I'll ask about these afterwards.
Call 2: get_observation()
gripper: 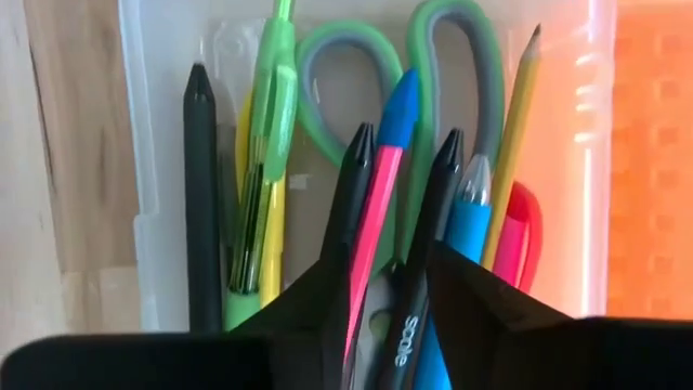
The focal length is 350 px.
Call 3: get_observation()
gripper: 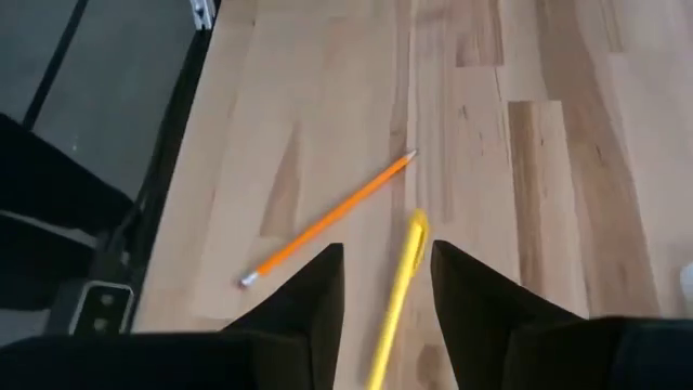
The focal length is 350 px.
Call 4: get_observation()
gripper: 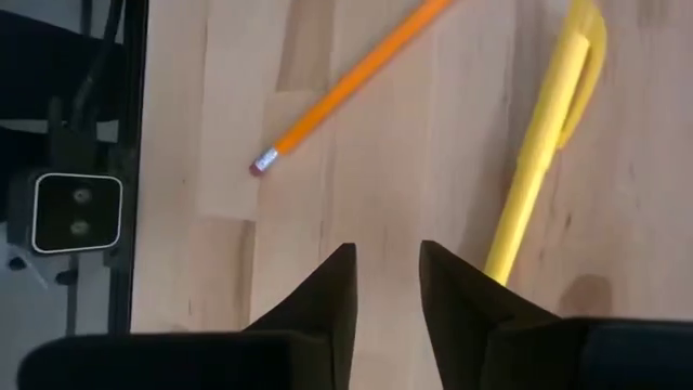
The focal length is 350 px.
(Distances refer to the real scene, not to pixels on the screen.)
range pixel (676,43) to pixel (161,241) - 0.26 m
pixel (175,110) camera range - 0.21 m
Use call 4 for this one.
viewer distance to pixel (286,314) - 0.06 m
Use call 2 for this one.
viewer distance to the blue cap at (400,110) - 0.11 m
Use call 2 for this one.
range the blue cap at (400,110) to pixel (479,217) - 0.04 m
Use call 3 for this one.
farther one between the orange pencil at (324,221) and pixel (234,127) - pixel (234,127)
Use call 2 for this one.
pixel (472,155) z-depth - 0.12 m
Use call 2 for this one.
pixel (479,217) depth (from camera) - 0.11 m
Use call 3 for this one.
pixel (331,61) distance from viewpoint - 0.36 m
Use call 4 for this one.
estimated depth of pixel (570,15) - 0.13 m
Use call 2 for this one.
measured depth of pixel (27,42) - 0.12 m
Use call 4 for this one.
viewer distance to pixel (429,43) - 0.16 m
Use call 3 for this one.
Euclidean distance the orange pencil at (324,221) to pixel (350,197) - 0.03 m
